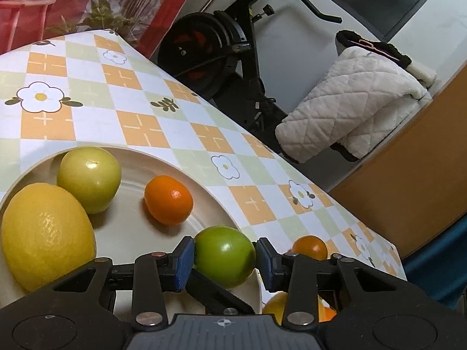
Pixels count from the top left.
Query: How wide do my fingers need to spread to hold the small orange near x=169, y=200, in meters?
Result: Looks like 0.041 m.
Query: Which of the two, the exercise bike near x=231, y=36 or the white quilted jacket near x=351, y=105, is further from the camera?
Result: The exercise bike is further.
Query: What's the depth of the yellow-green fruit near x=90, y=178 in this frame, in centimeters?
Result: 14.7 cm from the camera.
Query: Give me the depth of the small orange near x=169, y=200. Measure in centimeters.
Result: The depth is 19.2 cm.
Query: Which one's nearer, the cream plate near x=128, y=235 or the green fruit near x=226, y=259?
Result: The green fruit.
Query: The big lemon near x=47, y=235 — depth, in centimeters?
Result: 9.7 cm.
